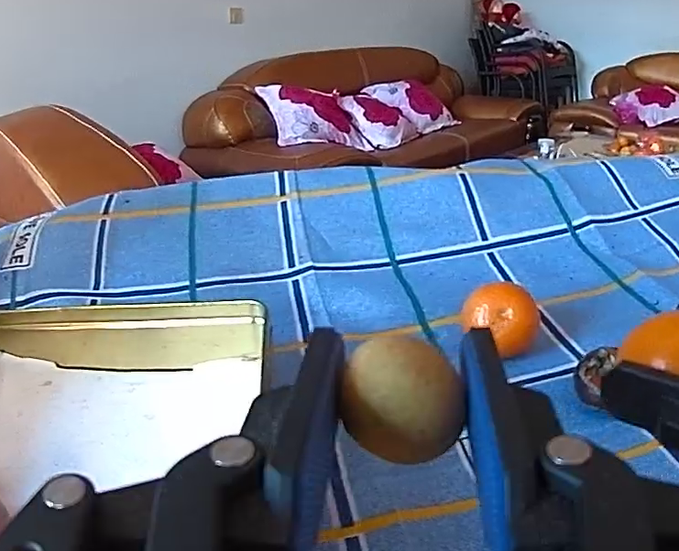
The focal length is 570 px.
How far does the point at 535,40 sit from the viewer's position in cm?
365.1

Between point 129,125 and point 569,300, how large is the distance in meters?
2.542

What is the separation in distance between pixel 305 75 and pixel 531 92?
1789 millimetres

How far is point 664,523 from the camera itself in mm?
65

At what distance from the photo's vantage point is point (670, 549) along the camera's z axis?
0.063 meters

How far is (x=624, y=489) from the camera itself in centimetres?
6.9

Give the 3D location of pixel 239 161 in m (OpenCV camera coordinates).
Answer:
(-0.441, -0.487, 2.384)

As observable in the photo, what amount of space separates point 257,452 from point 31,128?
1452 mm

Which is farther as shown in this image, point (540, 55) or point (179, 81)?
point (540, 55)

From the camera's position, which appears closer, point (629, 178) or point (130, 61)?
point (629, 178)

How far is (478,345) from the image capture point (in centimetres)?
11.0

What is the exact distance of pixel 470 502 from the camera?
8.83 inches

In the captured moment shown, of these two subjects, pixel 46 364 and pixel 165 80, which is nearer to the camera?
pixel 46 364

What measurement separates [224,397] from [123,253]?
0.189 metres

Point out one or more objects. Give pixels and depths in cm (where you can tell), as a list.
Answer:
- gold tin (125,318): 30.7 cm
- small dark brown fruit (597,365)
- brownish-yellow round fruit (400,397): 10.3 cm

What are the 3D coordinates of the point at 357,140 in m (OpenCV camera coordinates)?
(0.080, -0.621, 2.532)

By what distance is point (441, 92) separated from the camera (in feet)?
11.399

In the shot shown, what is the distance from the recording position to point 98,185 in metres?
1.186
